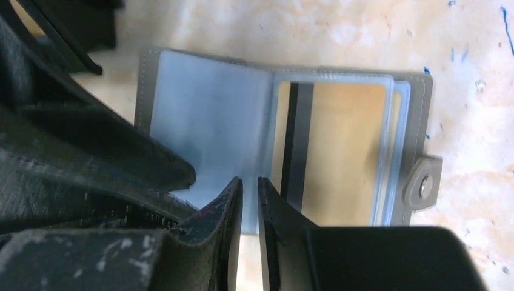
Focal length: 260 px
Operator: Would a gripper starting at the right edge of the image have more or less risk of hitting the tan credit card at x=347, y=114 than one at the left edge?
Robot: more
Operator: Hand placement for shoving the tan credit card at x=347, y=114 away from the gripper: right or left side of it, from the camera's view?
Robot: left
Operator: If the robot shifts sideways to the camera's left, does it go away from or toward the card holder at x=357, y=191?
Robot: away from
